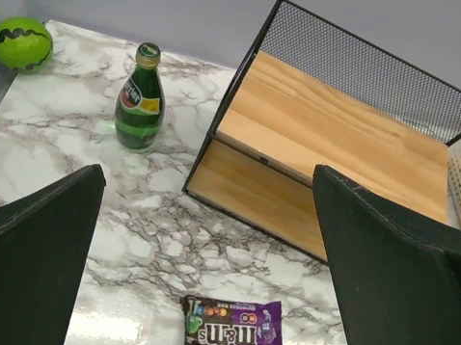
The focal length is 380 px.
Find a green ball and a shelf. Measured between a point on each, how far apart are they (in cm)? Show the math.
Green ball: at (22, 42), depth ≈ 53.2 cm
Shelf: at (336, 134), depth ≈ 46.2 cm
Gap across the image ≈ 44.2 cm
Depth gap = 53.2 - 46.2 = 7.0 cm
Total distance = √(gap across the image² + depth gap²) = √(44.2² + 7.0²) = 44.8 cm
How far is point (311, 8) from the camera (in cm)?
58.5
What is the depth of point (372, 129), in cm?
48.3
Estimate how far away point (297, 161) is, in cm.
42.4
